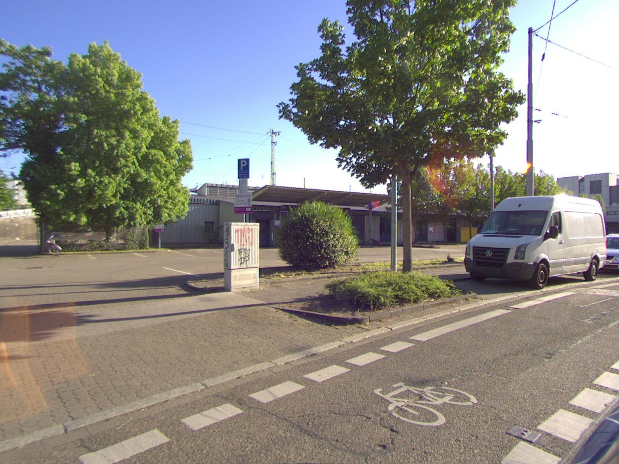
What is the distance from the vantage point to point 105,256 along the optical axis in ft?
69.9

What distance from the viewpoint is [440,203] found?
43.9 metres

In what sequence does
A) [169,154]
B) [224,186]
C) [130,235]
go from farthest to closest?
[224,186] → [169,154] → [130,235]

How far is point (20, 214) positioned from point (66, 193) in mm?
42516

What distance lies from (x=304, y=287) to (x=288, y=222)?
11.0 feet

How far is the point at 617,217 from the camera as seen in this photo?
73328mm

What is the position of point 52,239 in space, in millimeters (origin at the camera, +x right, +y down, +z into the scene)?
(-14739, 399, 22000)

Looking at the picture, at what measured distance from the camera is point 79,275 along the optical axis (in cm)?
1178

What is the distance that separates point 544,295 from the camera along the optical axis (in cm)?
878

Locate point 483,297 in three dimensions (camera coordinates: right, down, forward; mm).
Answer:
(3925, 1415, 8687)

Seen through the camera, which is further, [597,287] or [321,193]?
[321,193]

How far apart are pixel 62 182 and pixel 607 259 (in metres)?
26.9

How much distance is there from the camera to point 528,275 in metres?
10.0

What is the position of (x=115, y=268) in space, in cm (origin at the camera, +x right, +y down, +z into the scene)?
(-735, 134, 1456)

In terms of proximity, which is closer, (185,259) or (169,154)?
(185,259)

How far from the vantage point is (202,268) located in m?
13.8

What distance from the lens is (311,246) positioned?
11.6 metres

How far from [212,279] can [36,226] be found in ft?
65.6

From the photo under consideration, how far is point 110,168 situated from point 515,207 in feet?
84.3

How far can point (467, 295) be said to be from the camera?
8.41 meters

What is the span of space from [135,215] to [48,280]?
14734mm

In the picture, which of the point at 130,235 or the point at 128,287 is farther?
the point at 130,235

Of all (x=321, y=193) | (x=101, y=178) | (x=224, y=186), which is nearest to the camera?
(x=101, y=178)
